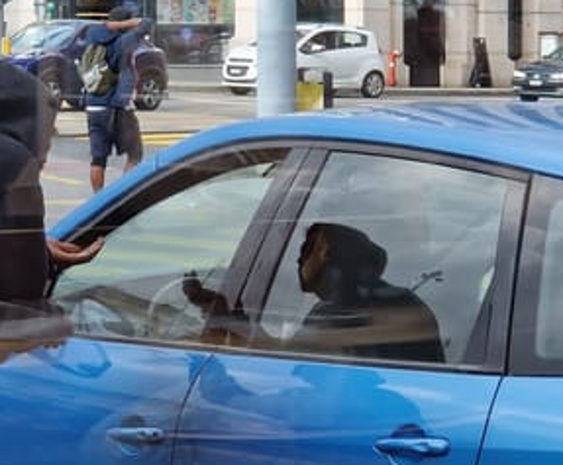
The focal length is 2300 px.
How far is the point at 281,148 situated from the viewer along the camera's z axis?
466 cm

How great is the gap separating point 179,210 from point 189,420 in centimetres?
67

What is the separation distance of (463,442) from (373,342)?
14.9 inches

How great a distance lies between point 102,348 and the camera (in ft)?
15.6

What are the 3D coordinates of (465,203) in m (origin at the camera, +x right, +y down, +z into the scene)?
(0.34, -0.05, 4.27)

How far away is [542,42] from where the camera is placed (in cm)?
5408

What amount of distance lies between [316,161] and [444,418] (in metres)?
0.77

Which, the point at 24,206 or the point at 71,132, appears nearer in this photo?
the point at 24,206

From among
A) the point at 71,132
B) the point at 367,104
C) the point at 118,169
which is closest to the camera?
the point at 367,104

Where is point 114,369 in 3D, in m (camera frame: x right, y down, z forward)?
(-0.34, 0.28, 4.68)

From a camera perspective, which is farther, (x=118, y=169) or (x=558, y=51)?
(x=558, y=51)

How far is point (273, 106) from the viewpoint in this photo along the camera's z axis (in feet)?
55.2

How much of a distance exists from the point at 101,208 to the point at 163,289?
0.38 m

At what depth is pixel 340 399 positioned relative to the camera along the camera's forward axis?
4.18 m

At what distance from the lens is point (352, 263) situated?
443 centimetres

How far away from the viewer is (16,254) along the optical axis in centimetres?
452

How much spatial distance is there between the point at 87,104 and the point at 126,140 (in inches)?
16.1

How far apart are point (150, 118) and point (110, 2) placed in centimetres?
1828

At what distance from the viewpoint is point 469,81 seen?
52.5m

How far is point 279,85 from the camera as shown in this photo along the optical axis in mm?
16653

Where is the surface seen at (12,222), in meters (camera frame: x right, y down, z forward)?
(-0.54, -0.02, 4.58)

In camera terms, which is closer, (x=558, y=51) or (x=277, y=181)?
(x=277, y=181)

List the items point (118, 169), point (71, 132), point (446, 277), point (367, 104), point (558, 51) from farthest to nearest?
point (558, 51) > point (71, 132) > point (118, 169) > point (367, 104) > point (446, 277)
